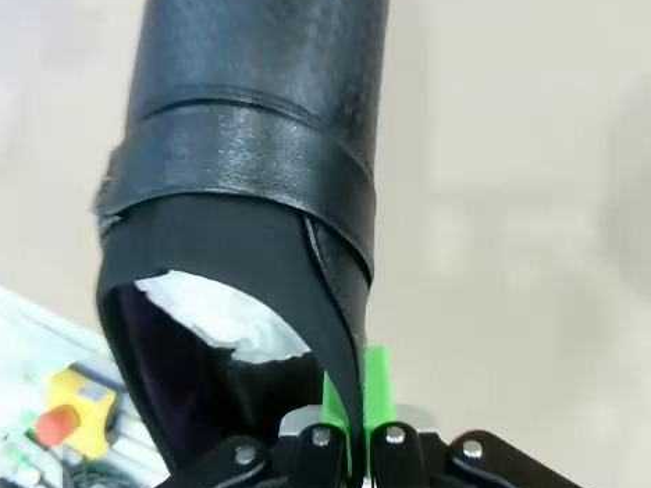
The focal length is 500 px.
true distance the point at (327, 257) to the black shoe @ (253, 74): 1.6 in
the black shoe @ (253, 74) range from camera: 4.0 in
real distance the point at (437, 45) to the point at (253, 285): 10.6 in
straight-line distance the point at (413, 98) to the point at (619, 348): 8.7 in
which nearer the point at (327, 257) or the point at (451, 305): The point at (327, 257)
